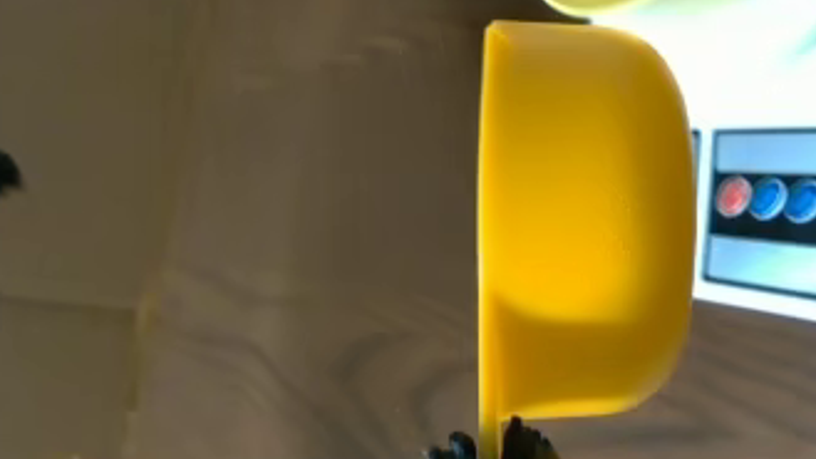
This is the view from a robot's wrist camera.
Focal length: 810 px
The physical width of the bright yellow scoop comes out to 1.1 inches.
